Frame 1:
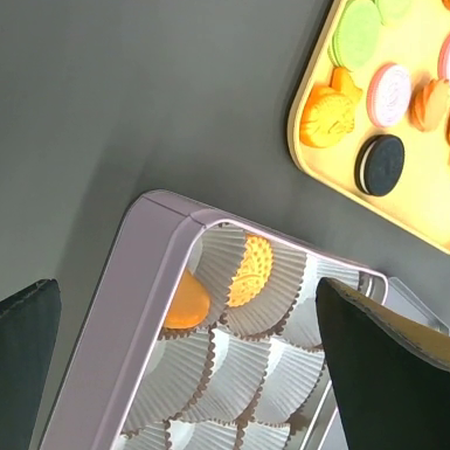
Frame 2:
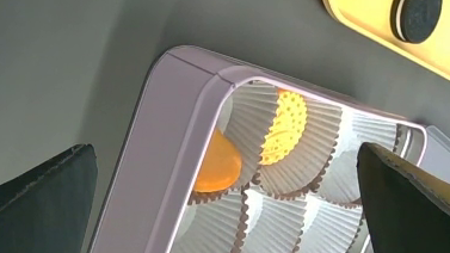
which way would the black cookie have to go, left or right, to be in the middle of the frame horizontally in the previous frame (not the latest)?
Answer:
Left.
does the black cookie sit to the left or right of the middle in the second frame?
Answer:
Right.
